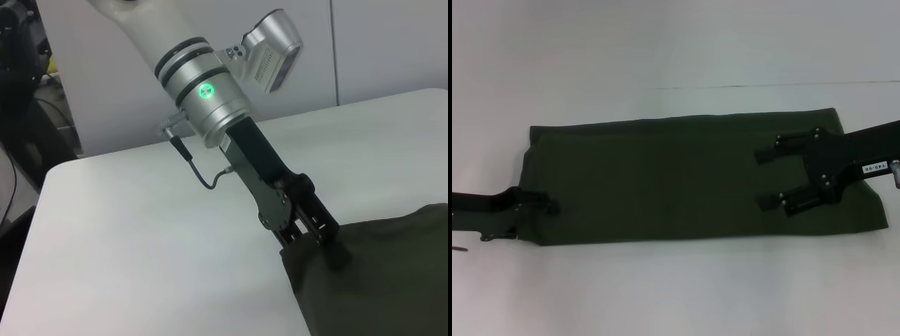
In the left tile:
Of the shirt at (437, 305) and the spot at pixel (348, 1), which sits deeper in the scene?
The spot at pixel (348, 1)
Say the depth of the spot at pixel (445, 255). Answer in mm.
About 498 mm
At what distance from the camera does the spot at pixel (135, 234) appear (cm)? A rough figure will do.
About 63 cm
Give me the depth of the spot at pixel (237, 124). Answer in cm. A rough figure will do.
About 47 cm
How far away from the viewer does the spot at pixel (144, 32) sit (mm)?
About 471 mm
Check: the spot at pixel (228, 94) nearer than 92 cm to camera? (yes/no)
Yes
